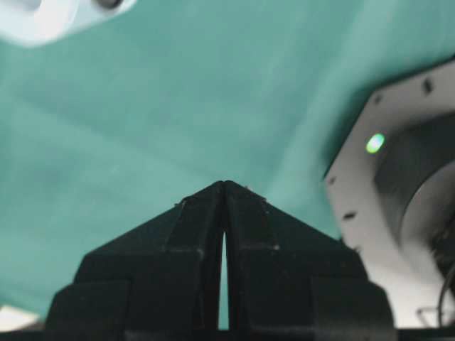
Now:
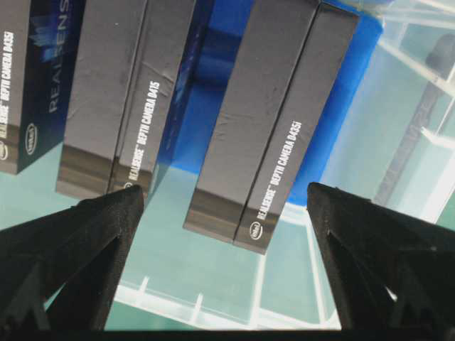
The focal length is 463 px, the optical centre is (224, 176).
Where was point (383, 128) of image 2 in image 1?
out of view
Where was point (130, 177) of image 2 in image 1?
out of view
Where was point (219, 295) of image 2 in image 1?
out of view
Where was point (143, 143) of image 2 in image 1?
out of view
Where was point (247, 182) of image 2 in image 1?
out of view
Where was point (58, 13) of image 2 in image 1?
out of view
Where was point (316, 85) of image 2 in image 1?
out of view
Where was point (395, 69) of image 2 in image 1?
out of view
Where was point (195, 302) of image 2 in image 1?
out of view
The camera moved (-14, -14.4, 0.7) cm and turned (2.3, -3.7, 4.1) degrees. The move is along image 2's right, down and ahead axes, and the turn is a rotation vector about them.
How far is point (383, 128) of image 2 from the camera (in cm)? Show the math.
Same point in image 1: out of view, so can't triangulate
Estimated depth: about 25.0 cm
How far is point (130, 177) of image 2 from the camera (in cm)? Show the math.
Same point in image 1: out of view, so can't triangulate
Estimated depth: about 27.5 cm
